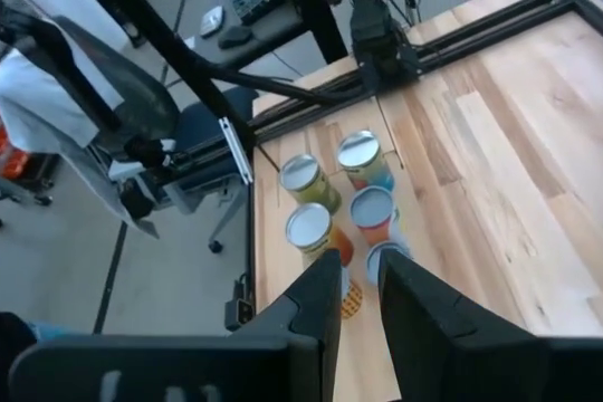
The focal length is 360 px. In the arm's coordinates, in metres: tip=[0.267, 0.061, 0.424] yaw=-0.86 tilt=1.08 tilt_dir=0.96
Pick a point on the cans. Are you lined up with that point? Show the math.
Cans: pixel (373, 212)
Where the gripper would land if it went straight down: below the picture
Offset right in the picture ≈ -0.079 m
Offset up in the picture ≈ 0.242 m
Picture right, in the arm's axes = (cos(yaw), sin(yaw)) = (cos(-0.86), sin(-0.86)) = (0.652, -0.758)
Picture up, in the arm's axes = (-sin(yaw), cos(yaw)) = (0.758, 0.652)
Move = offset right × picture right + offset up × picture up = -0.079 × (0.652, -0.758) + 0.242 × (0.758, 0.652) = (0.132, 0.218) m
Goal = tip + move = (0.267, 0.061) + (0.132, 0.218) = (0.399, 0.279) m
Length of the move = √(0.132² + 0.218²) = 0.255 m
Lined up (within 0.02 m)? 0.255 ≥ 0.02, so no
